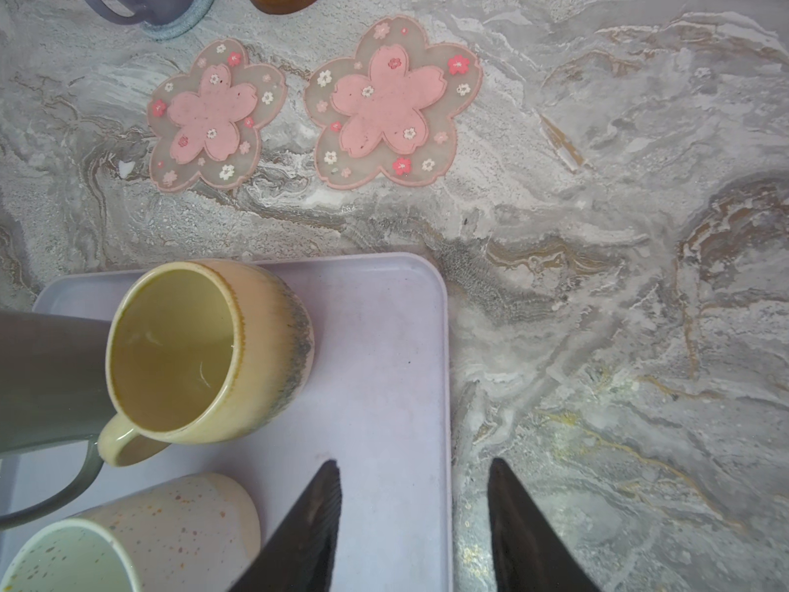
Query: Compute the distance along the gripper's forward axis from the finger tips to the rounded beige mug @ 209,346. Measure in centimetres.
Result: 13.1 cm
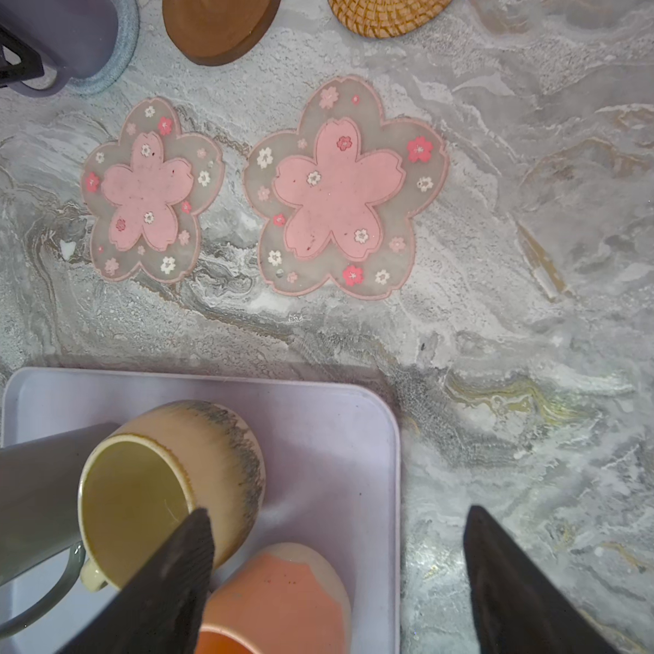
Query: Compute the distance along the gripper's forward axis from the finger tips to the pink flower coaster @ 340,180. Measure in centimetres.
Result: 22.2 cm
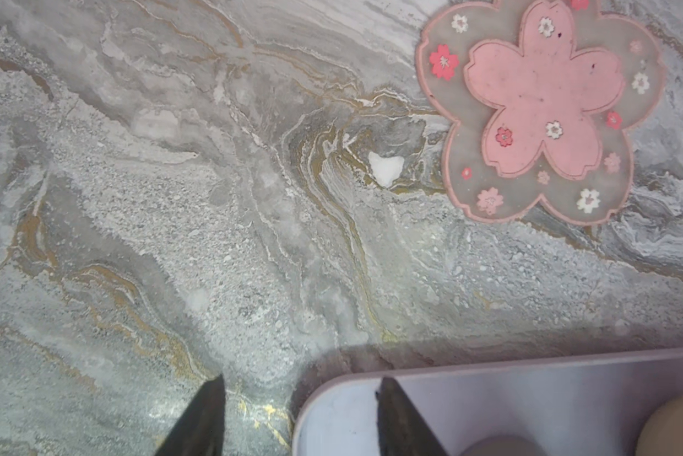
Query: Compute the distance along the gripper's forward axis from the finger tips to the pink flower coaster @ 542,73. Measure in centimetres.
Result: 16.1 cm
